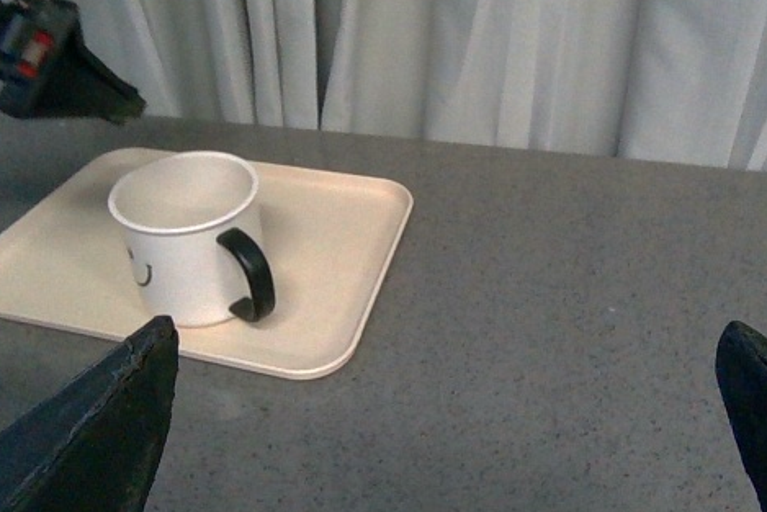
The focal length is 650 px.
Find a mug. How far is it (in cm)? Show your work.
Pixel: (185, 210)
Edges: (177, 153), (202, 325)
Size in pixels = √((202 - 177)² + (325 - 153)²) = 174 px
True size ≈ 12.3 cm
Distance from the camera = focal length × true size / size in pixels = 650 × 12.3 / 174 = 45.9 cm
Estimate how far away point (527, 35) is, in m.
0.58
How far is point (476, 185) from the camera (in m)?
0.60
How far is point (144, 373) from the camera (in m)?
0.09
